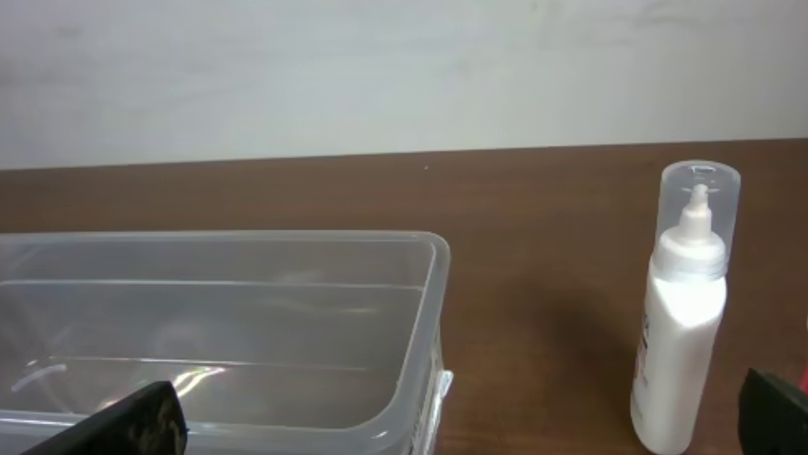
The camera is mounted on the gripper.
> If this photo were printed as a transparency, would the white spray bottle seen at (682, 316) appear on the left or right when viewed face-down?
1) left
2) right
1)
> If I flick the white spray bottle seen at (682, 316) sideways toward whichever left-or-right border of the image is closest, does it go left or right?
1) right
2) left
1)
